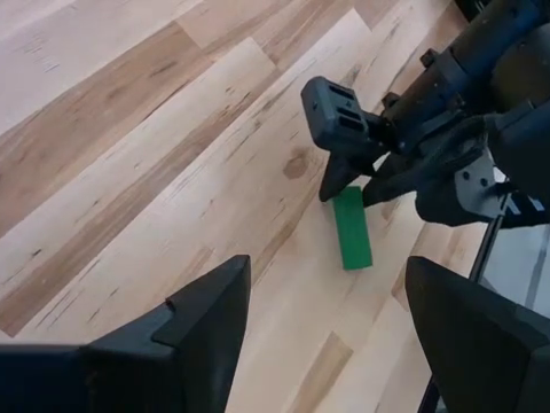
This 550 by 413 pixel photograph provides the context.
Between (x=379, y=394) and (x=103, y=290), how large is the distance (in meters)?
0.253

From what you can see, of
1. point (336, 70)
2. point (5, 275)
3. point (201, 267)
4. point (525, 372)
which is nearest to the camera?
point (525, 372)

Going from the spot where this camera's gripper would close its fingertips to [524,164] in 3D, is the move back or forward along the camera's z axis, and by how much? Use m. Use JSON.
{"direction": "forward", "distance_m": 0.065}

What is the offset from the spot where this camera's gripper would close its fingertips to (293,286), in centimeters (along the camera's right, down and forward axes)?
(-0.2, 4.6, 20.0)

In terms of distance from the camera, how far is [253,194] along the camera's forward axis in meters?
0.305

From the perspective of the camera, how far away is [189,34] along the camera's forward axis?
302mm

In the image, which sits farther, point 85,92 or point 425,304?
point 85,92

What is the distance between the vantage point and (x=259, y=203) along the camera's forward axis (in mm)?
306

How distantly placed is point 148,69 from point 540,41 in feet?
0.813

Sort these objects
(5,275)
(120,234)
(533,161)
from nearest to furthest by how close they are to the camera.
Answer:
(533,161) < (5,275) < (120,234)

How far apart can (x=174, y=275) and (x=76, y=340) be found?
0.068 meters

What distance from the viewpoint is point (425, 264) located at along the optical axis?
0.096 metres

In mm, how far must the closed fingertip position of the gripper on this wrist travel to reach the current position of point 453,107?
176

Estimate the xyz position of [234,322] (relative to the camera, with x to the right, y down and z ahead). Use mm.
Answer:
(-9, 27, 86)

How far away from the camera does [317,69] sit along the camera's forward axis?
0.365m

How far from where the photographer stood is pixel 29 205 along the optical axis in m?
0.229

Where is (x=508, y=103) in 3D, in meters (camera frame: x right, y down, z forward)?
(0.119, -0.052, 0.180)

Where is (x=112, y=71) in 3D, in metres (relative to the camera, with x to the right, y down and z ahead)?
(-0.113, -0.094, 0.267)

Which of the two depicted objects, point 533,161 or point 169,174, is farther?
point 169,174

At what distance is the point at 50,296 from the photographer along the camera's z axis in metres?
0.226

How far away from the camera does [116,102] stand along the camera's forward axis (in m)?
0.264

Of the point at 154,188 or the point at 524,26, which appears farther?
the point at 154,188

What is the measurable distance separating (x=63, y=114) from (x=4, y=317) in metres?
0.126

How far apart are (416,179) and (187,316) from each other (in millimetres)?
222

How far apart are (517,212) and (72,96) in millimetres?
763

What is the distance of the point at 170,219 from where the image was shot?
10.57 inches

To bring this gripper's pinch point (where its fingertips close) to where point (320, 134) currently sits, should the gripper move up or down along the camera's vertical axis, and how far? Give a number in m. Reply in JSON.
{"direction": "up", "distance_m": 0.066}
